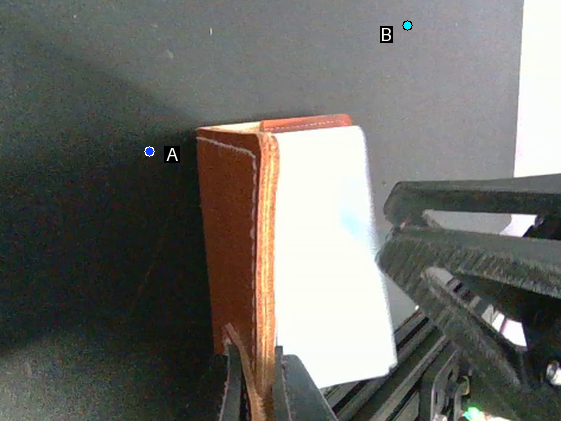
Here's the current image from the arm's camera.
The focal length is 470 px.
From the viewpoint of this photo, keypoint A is 125 mm away.
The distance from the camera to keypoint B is 268 mm.
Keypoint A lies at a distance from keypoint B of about 199 mm.
